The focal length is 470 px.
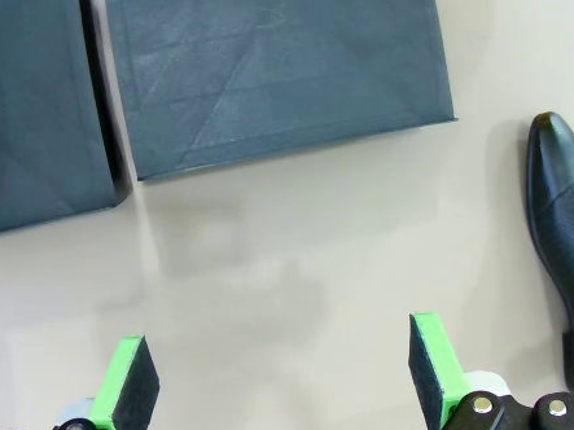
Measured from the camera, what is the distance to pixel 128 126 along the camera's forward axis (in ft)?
0.853

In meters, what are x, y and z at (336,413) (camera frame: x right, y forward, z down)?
(0.038, 0.338, 0.152)

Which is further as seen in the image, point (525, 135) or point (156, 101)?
point (525, 135)

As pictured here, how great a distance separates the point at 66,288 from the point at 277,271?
0.155 m

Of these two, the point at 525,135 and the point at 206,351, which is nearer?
the point at 206,351

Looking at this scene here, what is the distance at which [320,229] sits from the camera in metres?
0.346

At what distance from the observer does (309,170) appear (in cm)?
34.8

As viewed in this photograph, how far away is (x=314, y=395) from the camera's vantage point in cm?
33.6

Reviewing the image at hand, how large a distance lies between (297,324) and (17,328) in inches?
8.24

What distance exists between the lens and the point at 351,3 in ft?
0.909

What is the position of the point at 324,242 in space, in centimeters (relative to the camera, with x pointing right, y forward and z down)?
(2.8, 34.6, 2.1)

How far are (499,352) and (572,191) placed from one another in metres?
0.150

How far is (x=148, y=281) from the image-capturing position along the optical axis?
32.2 centimetres

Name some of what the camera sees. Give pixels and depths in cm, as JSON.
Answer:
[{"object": "table", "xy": [285, 276], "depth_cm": 33.9}]

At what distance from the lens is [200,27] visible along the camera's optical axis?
0.851 feet

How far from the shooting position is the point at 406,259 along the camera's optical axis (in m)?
0.356

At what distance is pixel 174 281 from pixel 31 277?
10.7 cm
